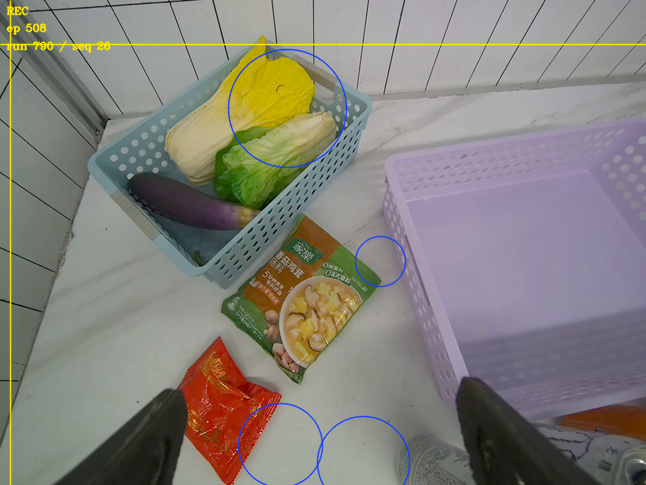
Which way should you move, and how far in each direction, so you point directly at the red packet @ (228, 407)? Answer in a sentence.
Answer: Pointing the fingers straight at the red packet @ (228, 407) calls for a shift of 7.6 cm to the left and 16.8 cm down.
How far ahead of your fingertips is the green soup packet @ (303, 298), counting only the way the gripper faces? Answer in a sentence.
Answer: Only counting the approach direction, the green soup packet @ (303, 298) is forward of the fingertip plane by 19.3 cm.
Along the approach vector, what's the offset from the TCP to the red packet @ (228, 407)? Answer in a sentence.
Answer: The axial distance from the jaws to the red packet @ (228, 407) is 10.9 cm.
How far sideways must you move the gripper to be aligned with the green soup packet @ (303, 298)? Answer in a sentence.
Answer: In the left-right direction, the green soup packet @ (303, 298) is displaced from the claw by 0.3 cm to the left.
